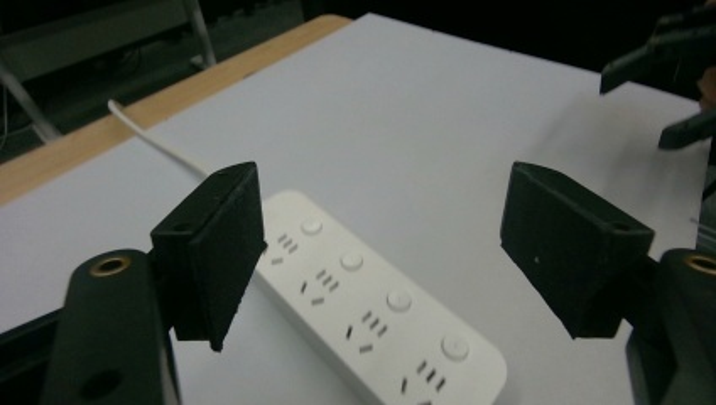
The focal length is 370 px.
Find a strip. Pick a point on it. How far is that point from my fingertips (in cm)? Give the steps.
Where the fingertips would meet: at (374, 186), depth: about 10.8 cm
Strip: at (363, 311), depth: about 22.4 cm
Forward = object depth - fingertip depth = 22.4 - 10.8 = 11.6 cm
Right of the fingertips: about -0.1 cm
Down from the fingertips: about 7.1 cm
Straight-line distance = sqrt(forward^2 + right^2 + down^2) = sqrt(11.6^2 + (-0.1)^2 + 7.1^2) = 13.6 cm
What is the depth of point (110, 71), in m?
1.967
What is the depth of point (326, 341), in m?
0.211
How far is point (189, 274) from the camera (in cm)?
7.2
